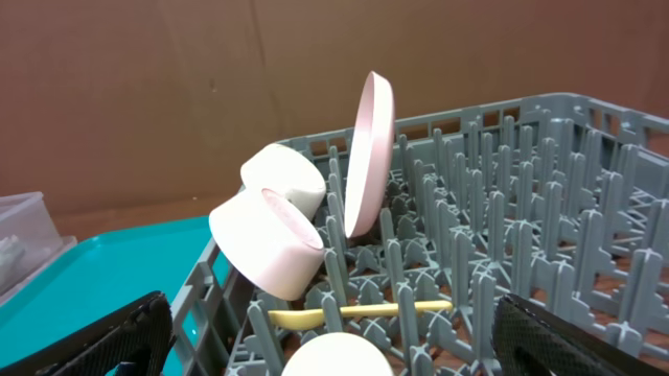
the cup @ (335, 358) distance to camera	6.5 inches
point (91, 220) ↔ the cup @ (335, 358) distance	28.4 inches
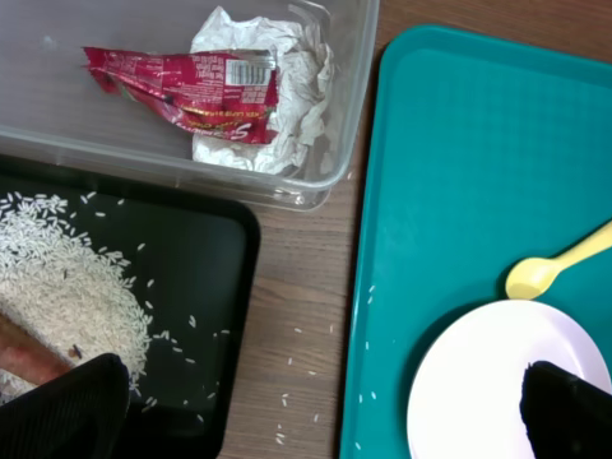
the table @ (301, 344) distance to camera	13.0 inches
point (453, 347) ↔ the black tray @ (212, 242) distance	8.4 inches
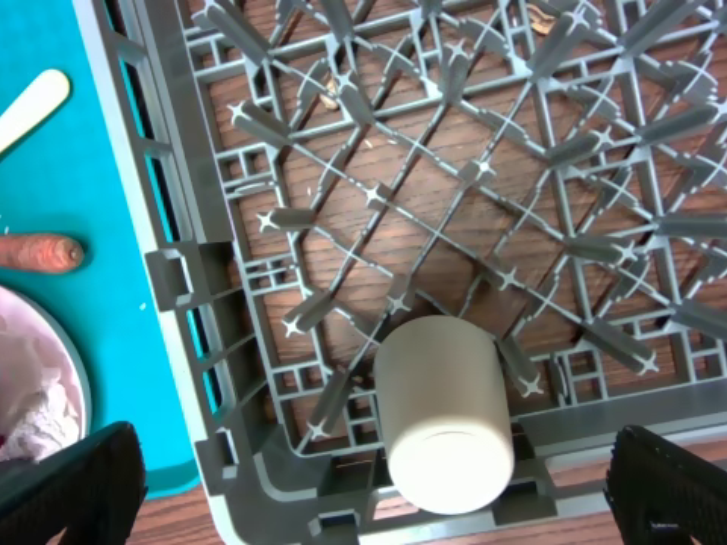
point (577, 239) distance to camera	11.3 inches
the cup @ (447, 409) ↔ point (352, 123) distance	7.1 inches
